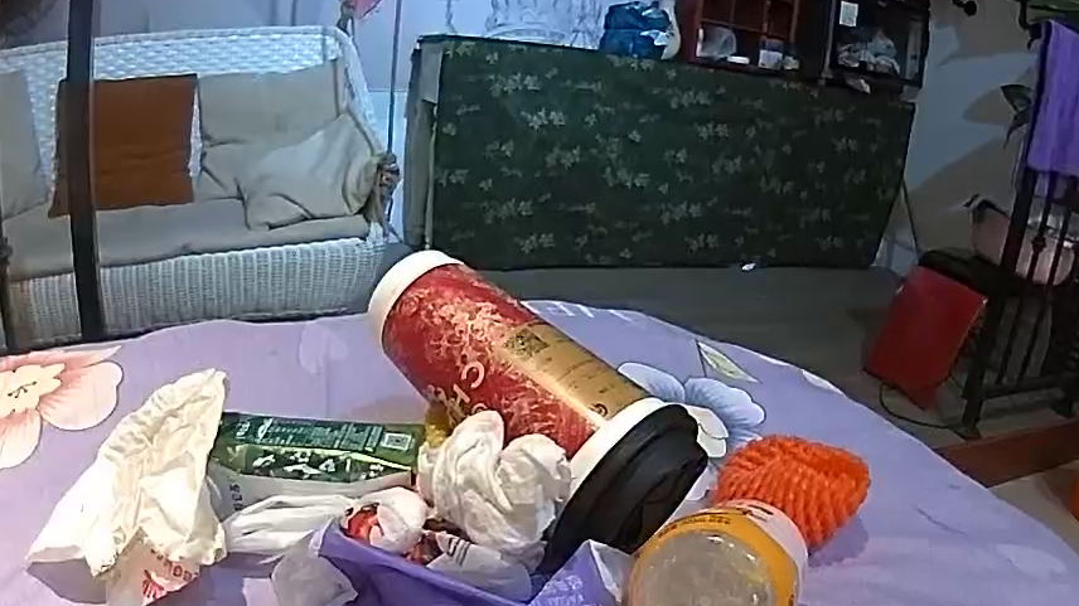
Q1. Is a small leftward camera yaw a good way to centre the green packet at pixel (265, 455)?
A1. yes

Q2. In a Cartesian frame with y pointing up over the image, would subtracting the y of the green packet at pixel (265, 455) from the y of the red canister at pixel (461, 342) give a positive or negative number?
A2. positive

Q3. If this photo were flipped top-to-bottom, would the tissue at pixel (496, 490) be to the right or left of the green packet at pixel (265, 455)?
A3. right

